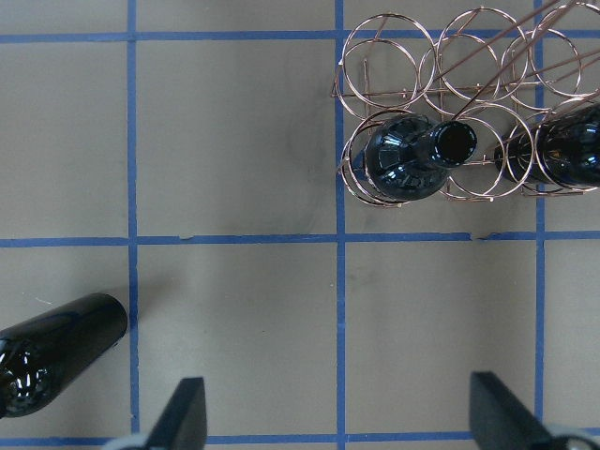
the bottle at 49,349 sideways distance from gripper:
0.217 meters left.
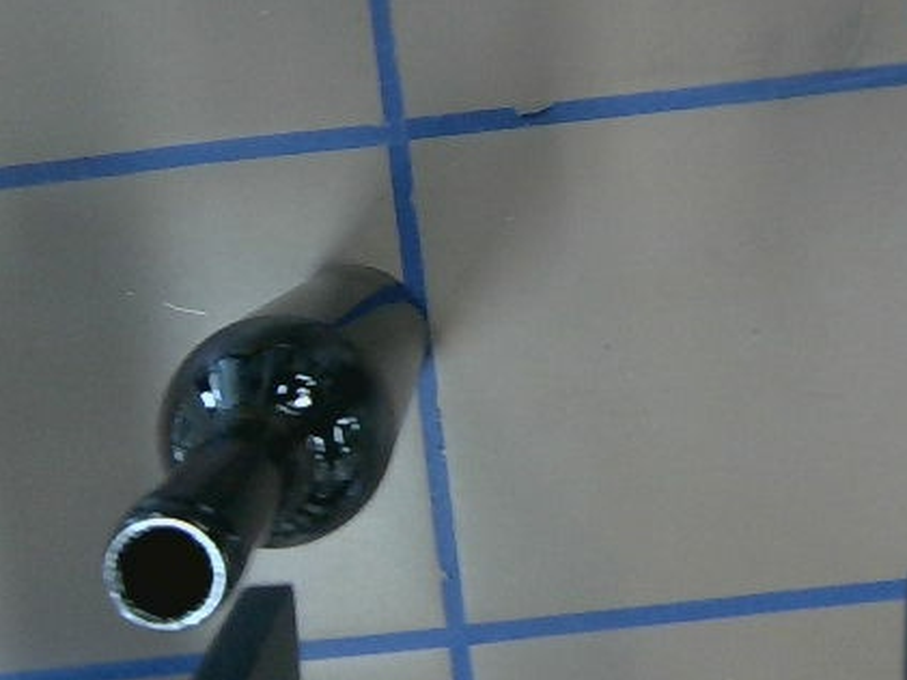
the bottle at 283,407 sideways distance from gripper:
0.081 meters left.
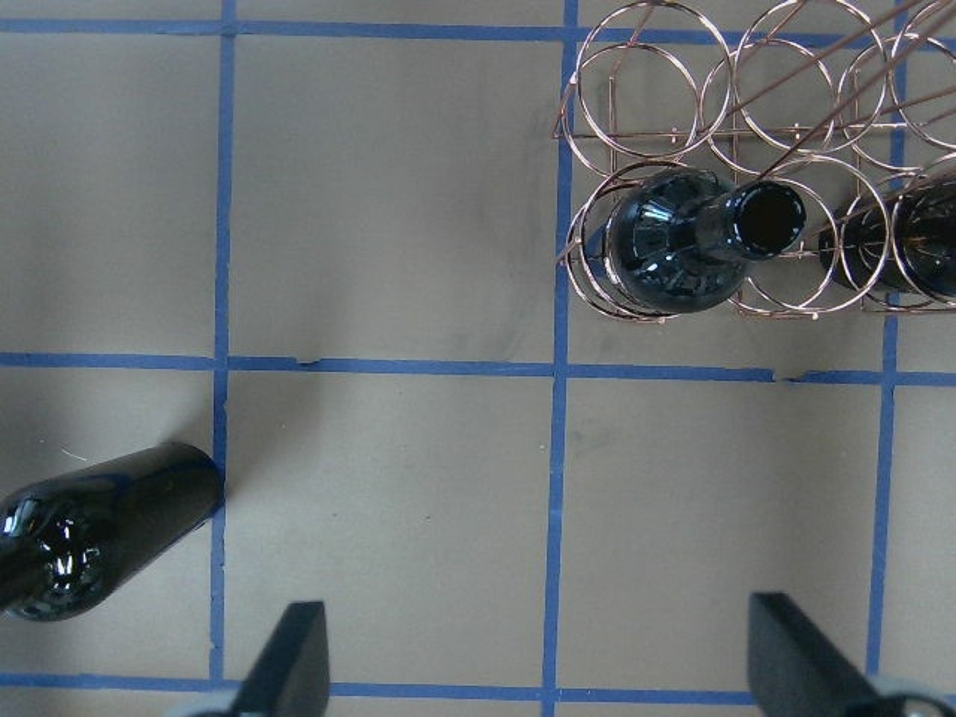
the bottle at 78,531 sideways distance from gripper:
0.213 meters left.
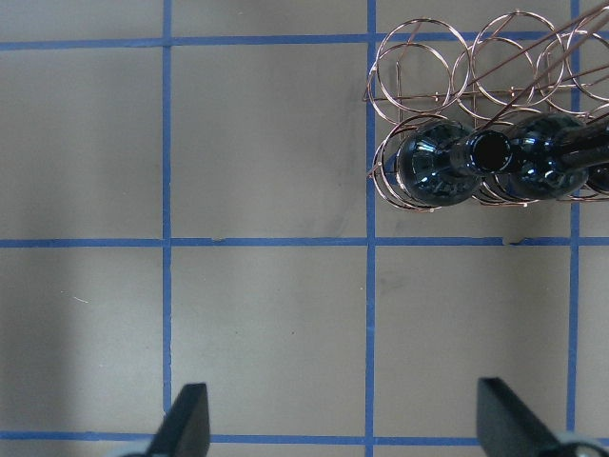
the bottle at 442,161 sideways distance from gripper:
0.088 meters right.
